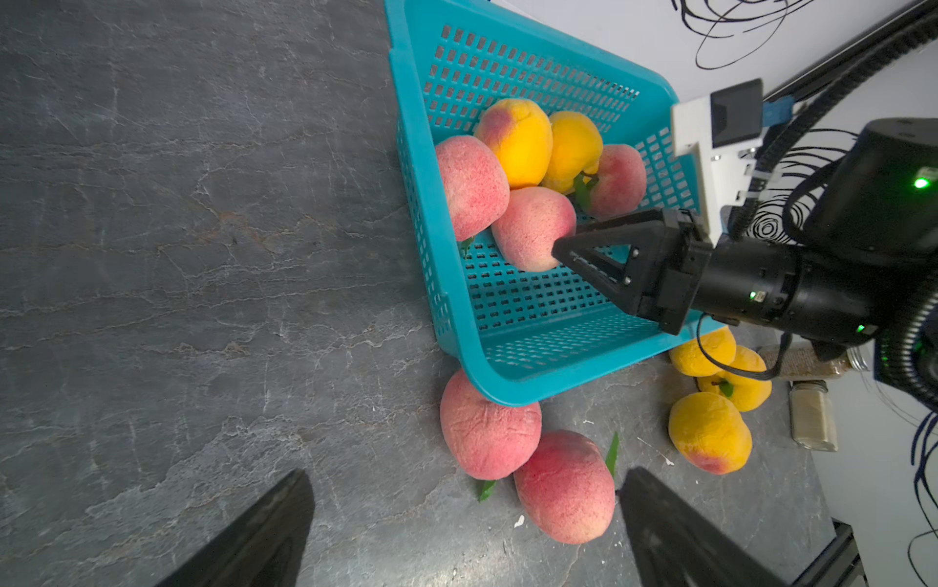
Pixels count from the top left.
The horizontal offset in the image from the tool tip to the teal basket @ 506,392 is 0.9 inches right.
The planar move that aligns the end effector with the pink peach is 2.2 inches right and 0.4 inches up.
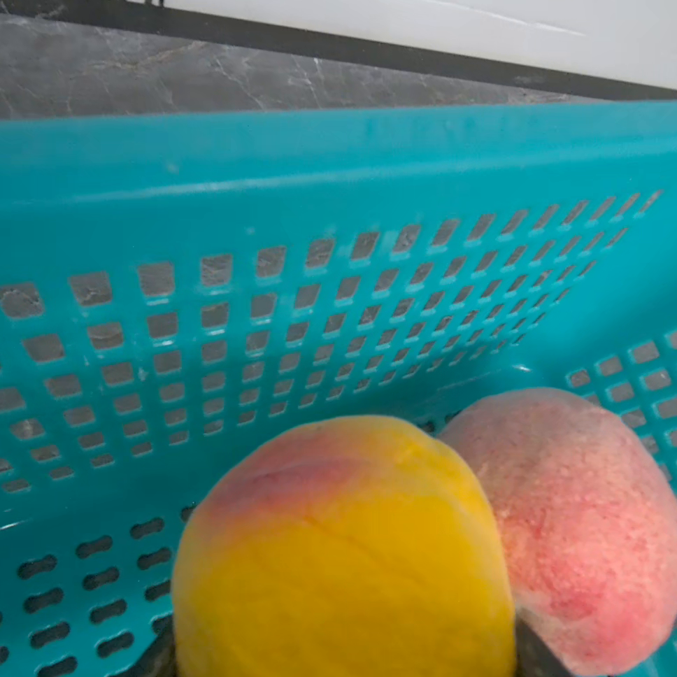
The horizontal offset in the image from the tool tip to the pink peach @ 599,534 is 2.5 inches right.
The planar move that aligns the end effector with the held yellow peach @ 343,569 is 0.0 inches right and 1.2 inches up.
